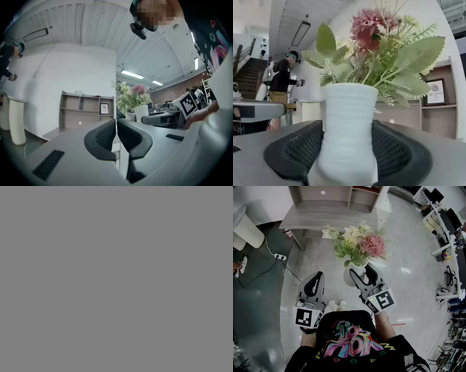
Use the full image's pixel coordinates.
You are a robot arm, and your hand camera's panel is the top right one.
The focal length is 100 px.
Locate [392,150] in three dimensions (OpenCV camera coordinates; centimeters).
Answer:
(3.2, 4.5, 7.3)

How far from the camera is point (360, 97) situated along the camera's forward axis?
93 millimetres

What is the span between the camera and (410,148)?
2.16 inches

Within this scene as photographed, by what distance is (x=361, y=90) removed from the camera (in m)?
0.093

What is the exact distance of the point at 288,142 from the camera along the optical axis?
0.057 m

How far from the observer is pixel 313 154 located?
8.8cm

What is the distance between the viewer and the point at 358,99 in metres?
0.093

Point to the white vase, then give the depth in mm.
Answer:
(346, 126), 95 mm

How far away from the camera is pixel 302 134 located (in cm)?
7.1

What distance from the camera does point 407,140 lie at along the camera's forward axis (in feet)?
0.208
